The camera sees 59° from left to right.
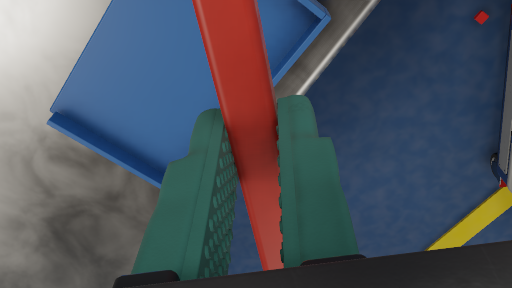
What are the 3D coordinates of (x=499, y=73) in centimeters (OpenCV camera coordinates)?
(67.2, -19.5, 125.4)

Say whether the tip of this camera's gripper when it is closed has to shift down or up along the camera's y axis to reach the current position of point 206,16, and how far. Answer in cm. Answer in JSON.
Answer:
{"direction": "up", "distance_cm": 2.8}

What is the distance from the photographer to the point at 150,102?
36.7 cm

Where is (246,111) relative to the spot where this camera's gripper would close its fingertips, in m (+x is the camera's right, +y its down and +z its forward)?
(-0.003, -0.004, -0.021)

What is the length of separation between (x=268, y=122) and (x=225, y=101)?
0.56 inches

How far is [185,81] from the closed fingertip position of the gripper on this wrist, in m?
0.216

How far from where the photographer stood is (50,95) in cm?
37.4

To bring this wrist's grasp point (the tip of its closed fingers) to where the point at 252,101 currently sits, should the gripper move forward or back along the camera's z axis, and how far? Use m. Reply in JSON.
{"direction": "back", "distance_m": 0.023}

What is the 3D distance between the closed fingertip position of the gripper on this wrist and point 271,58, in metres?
0.202

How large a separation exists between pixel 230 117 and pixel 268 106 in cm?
1.2

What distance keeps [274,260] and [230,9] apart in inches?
3.54

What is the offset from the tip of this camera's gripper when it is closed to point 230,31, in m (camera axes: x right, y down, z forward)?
(-0.007, -0.024, -0.033)

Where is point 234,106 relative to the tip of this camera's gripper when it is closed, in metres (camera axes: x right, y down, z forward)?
(-0.007, -0.005, -0.022)

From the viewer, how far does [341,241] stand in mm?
86

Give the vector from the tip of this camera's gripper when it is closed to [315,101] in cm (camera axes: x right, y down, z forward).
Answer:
(17.1, -11.7, 115.8)

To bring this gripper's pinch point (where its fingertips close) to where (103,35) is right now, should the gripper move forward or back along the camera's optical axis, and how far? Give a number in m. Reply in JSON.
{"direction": "forward", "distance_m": 0.186}

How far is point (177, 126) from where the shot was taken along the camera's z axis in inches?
14.88

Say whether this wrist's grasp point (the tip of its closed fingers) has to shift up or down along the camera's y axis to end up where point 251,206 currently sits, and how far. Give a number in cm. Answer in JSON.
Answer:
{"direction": "down", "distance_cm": 2.6}

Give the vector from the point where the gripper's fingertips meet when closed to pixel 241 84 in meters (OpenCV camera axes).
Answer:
(-0.005, -0.011, -0.025)

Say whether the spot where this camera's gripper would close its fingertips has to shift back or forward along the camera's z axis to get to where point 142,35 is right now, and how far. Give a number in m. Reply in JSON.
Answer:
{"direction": "forward", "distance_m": 0.186}
